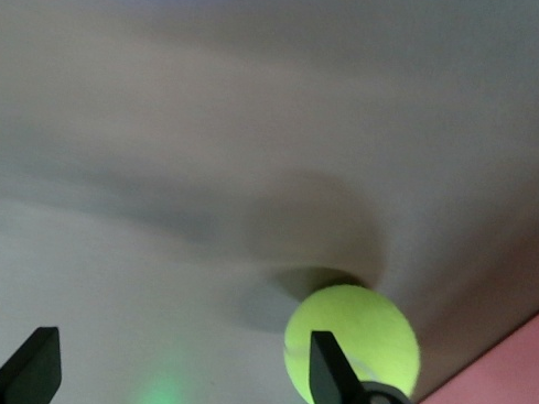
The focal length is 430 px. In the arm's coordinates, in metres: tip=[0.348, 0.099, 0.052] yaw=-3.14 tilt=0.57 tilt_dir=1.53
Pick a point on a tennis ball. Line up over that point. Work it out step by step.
Tennis ball: at (354, 346)
Where the gripper would land: (196, 235)
Gap right in the picture ≈ 0.071 m
Gap up in the picture ≈ -0.023 m
Picture right, in the arm's axes = (cos(yaw), sin(yaw)) = (cos(-3.14), sin(-3.14)) = (-1.000, -0.002)
Picture up, in the arm's axes = (-sin(yaw), cos(yaw)) = (0.002, -1.000)
Move = gap right * picture right + gap up * picture up = 0.071 * (-1.000, -0.002) + (-0.023) * (0.002, -1.000) = (-0.071, 0.023) m
Goal = tip + move = (0.348, 0.099) + (-0.071, 0.023) = (0.277, 0.122) m
Length of the move = sqrt((-0.071)^2 + 0.023^2) = 0.075 m
Lined up before the move (within 0.02 m)? 0.075 >= 0.02, so no
